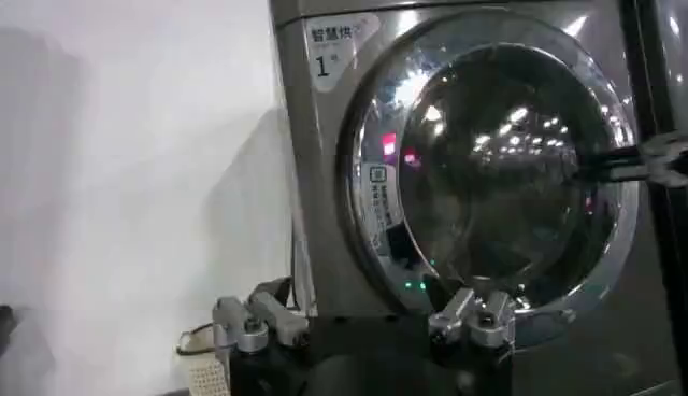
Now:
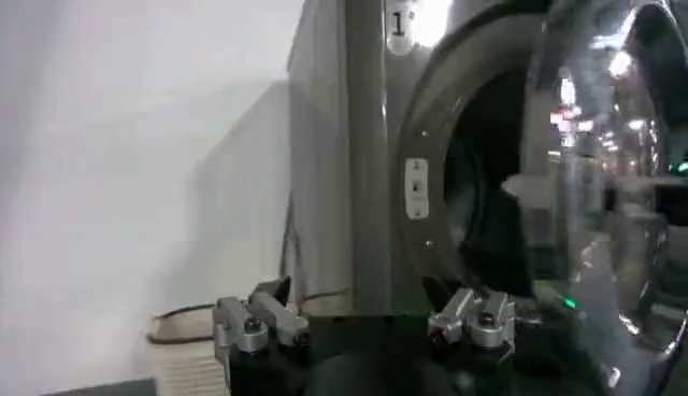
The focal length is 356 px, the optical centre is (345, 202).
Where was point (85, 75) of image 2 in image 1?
[105, 133]
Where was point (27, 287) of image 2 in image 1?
[79, 317]
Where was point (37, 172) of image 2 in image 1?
[76, 220]
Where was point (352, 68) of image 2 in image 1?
[290, 108]
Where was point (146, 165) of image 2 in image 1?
[163, 201]
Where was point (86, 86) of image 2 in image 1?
[107, 142]
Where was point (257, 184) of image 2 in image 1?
[261, 205]
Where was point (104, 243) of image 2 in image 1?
[136, 273]
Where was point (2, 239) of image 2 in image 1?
[56, 278]
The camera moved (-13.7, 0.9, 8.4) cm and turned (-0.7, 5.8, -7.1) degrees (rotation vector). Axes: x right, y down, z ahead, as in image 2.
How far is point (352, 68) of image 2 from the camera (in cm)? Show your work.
Match in image 1: (290, 108)
Lens distortion: small
With the camera's turn undone = (290, 108) rotated by (0.7, -5.8, 7.1) degrees = (265, 93)
Shift in x = 265 - 352 = -87 px
Pixels from centre = 265 - 345 = -80 px
Depth = (focal length × move right - pixels from centre × move ahead) / shift = (356 × (-13.7) - (-80) × 8.4) / (-87) = (-4877.2 - (-672)) / (-87) = -4205.2 / (-87) = 48.3 cm
